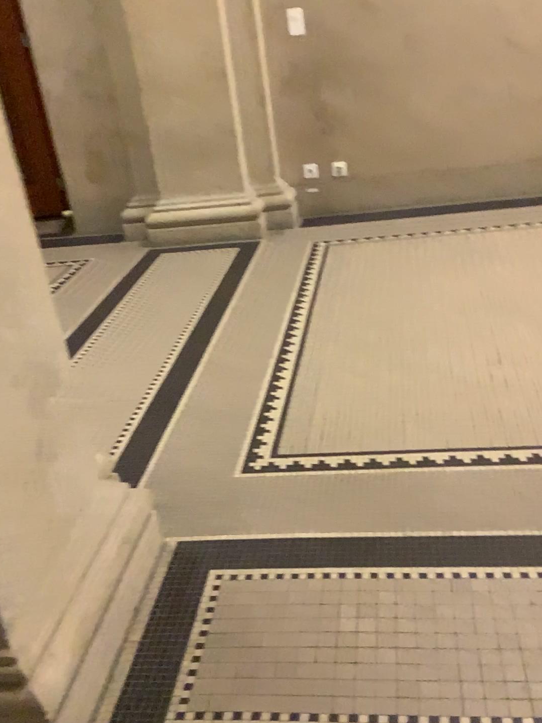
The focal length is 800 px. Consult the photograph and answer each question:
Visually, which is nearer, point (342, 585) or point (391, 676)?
point (391, 676)

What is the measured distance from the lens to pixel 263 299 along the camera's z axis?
3786mm

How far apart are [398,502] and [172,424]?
91 centimetres

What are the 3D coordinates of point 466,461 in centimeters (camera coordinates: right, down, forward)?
(58, 29, 234)

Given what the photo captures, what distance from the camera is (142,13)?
14.4ft

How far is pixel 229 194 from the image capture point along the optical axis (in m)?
4.93

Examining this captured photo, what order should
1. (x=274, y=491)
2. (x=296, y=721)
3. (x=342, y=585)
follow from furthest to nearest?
(x=274, y=491) > (x=342, y=585) > (x=296, y=721)

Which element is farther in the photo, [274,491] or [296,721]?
[274,491]

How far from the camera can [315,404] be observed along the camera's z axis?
9.11 ft

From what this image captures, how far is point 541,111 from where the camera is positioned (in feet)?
15.4

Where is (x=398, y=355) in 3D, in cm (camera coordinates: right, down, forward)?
(49, -2, 305)

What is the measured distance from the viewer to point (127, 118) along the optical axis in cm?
489

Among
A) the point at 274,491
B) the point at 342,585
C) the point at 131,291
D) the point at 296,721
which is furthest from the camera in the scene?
the point at 131,291

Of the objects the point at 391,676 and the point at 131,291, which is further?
the point at 131,291

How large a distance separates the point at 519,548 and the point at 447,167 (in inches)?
134

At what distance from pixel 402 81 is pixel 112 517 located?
3620mm

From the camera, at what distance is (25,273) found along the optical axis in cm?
171

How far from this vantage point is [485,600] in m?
1.83

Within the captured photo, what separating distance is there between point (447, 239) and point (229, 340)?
5.00 feet

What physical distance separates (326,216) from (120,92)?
146cm

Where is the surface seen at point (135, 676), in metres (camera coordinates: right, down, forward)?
(-0.30, 0.69, 1.77)

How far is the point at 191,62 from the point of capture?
14.9 feet

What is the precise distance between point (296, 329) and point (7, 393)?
6.25ft
